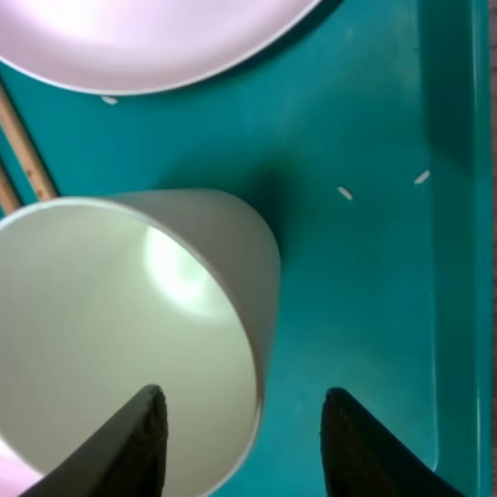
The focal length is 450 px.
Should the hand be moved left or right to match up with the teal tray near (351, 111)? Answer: Right
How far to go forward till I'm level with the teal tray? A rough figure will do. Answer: 9 cm
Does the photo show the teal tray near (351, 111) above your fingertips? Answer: Yes
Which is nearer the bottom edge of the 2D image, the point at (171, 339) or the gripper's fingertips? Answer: The gripper's fingertips
